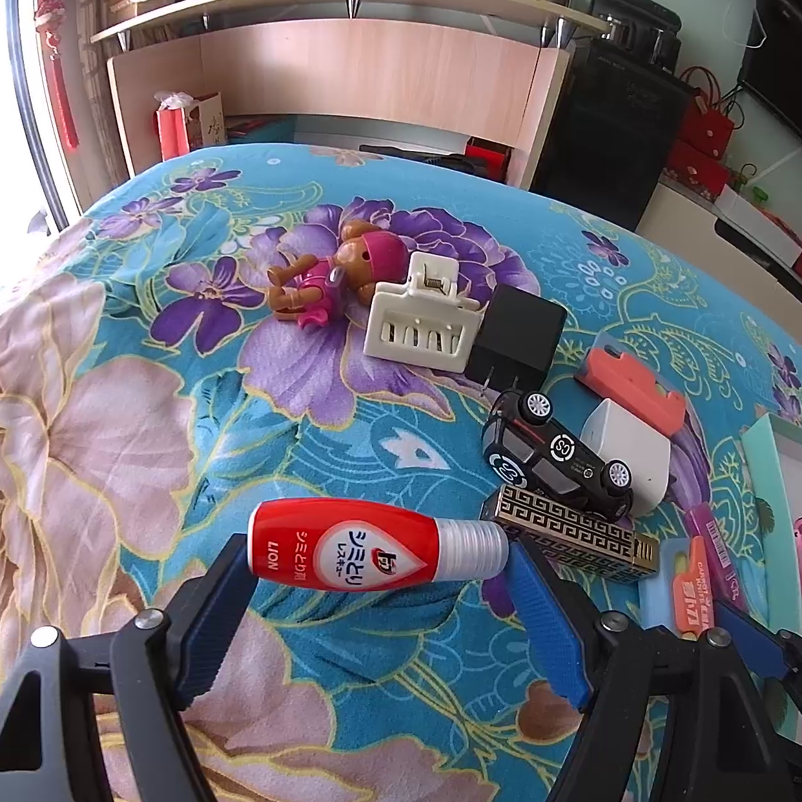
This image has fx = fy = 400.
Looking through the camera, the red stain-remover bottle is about 0.10 m away.
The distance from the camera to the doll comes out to 0.19 m.
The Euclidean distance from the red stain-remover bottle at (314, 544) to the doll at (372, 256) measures 0.15 m.
